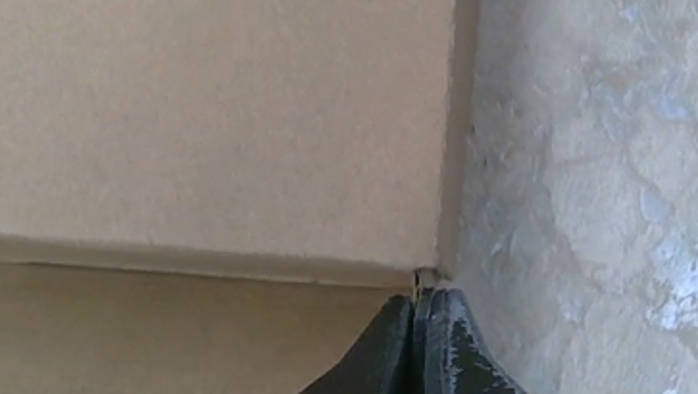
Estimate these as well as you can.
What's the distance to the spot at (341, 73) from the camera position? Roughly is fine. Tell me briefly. 15 centimeters or so.
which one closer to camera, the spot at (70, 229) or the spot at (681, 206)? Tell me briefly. the spot at (70, 229)
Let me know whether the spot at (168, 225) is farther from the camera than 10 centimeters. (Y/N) Y
